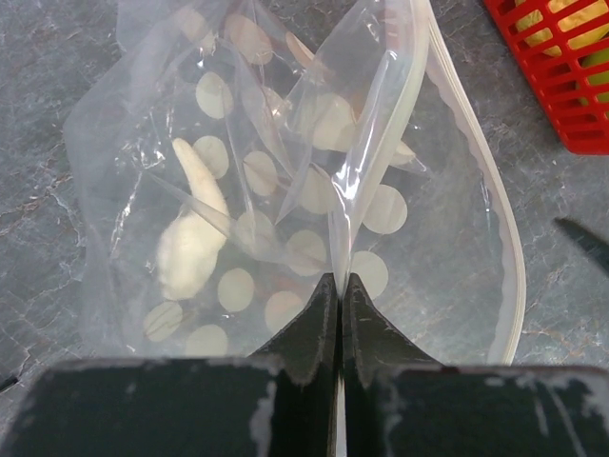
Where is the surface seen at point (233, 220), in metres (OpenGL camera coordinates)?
(-0.050, 0.006, -0.301)

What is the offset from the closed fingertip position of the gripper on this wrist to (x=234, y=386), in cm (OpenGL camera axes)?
(-1.9, 0.7, 11.6)

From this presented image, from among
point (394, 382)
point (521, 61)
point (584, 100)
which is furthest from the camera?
point (521, 61)

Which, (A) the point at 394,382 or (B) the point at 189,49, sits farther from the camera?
(B) the point at 189,49

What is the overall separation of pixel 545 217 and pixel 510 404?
14.97 inches

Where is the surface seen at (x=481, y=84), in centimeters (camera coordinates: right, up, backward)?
(15.1, 12.3, -33.5)

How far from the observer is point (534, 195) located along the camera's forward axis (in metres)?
0.348

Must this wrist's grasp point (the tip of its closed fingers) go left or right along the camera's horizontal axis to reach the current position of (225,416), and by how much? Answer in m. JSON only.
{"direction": "left", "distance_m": 0.019}

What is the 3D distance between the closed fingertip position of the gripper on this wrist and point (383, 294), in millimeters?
196

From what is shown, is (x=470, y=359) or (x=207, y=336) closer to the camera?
(x=207, y=336)

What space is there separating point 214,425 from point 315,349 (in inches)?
2.06

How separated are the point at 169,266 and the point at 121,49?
15.4 cm

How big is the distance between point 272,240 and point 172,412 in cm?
26.9

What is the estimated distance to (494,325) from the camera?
1.148ft

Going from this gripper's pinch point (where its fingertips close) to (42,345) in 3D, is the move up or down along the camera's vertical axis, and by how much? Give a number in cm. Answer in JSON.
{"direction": "down", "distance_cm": 6.2}

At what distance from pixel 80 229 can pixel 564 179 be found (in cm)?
39.7

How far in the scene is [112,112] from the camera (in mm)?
299

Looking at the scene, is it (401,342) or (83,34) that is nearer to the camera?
(401,342)

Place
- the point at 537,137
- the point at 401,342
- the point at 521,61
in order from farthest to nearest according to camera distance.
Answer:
1. the point at 537,137
2. the point at 521,61
3. the point at 401,342

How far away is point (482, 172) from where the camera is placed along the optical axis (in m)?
0.340

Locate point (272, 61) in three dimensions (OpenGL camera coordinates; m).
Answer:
(-0.022, 0.121, -0.302)

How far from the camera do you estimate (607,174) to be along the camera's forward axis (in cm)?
35.8

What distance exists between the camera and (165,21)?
0.299 metres

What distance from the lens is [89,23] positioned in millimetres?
295

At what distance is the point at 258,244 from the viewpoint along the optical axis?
0.302 m

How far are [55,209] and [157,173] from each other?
0.072 metres

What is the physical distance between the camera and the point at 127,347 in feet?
1.010
